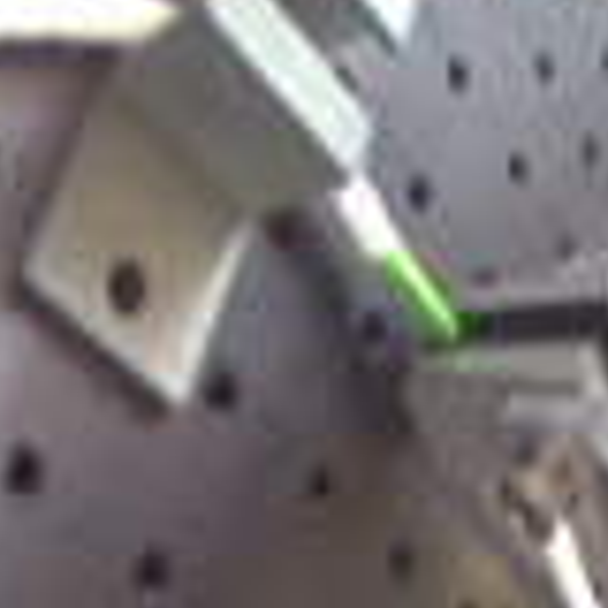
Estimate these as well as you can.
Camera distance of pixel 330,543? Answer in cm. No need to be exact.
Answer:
14 cm
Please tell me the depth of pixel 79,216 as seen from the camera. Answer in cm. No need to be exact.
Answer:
11 cm
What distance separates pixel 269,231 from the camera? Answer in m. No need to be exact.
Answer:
0.14 m
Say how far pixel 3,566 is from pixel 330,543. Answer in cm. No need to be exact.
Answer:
6 cm
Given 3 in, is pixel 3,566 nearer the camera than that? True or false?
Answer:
False
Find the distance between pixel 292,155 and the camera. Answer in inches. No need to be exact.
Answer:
4 in
